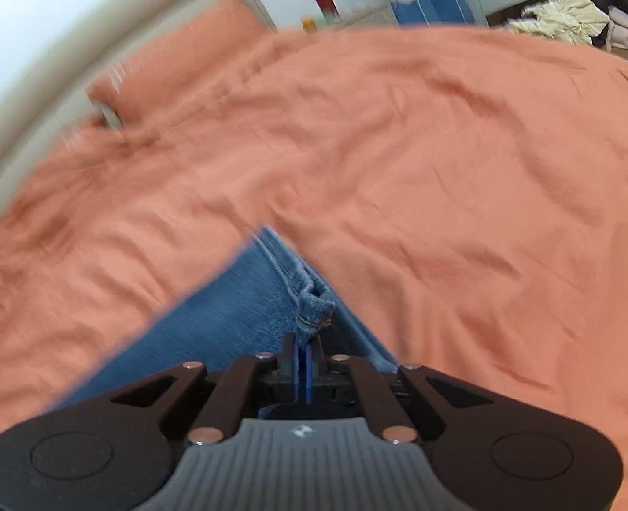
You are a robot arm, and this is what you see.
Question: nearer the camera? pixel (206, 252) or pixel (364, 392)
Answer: pixel (364, 392)

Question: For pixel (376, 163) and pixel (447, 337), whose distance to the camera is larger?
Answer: pixel (376, 163)

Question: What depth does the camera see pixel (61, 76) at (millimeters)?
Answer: 826

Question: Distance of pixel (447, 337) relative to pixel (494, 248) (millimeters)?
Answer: 74

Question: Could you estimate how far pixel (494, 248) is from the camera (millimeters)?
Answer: 203

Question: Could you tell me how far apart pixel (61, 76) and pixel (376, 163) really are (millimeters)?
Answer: 1286

